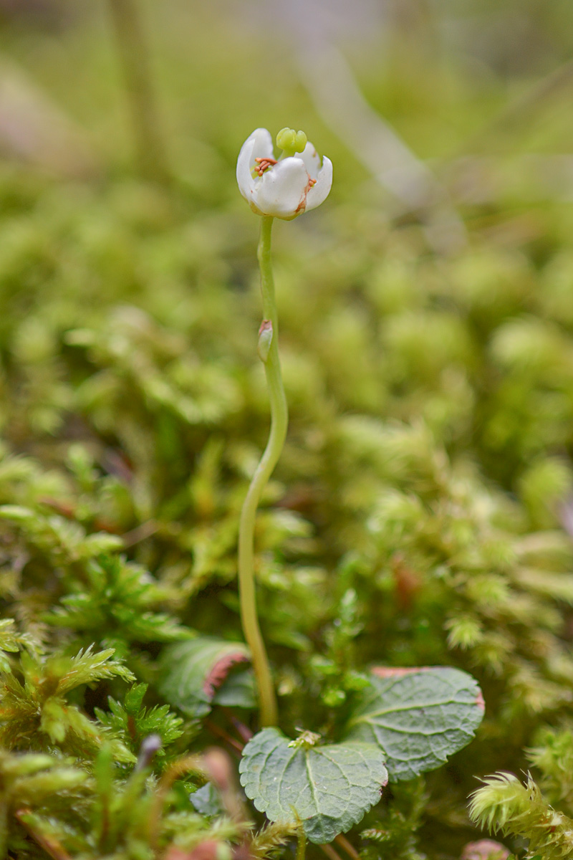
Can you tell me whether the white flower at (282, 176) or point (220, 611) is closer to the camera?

The white flower at (282, 176).

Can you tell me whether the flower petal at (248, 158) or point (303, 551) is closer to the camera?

The flower petal at (248, 158).

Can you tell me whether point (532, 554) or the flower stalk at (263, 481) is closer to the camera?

The flower stalk at (263, 481).

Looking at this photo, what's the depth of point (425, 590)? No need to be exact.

~12 centimetres.

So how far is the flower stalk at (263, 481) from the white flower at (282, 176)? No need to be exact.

~4 centimetres.

